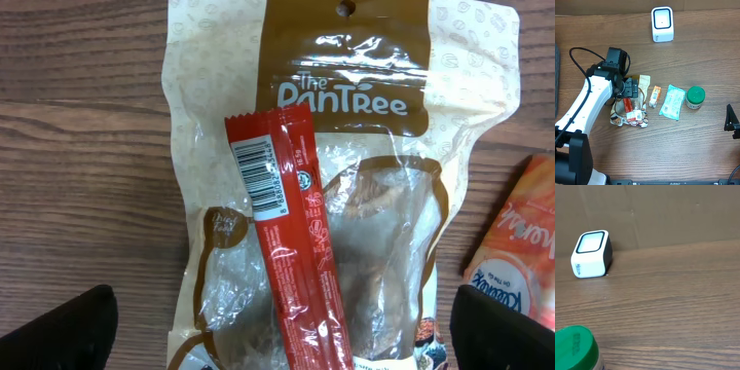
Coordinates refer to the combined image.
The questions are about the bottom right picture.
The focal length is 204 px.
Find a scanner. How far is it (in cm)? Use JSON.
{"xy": [591, 254], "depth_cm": 51.7}
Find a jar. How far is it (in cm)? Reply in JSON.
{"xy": [572, 348], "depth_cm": 22.3}
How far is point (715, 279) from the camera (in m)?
0.432
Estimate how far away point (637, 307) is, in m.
0.394
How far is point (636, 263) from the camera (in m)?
0.562
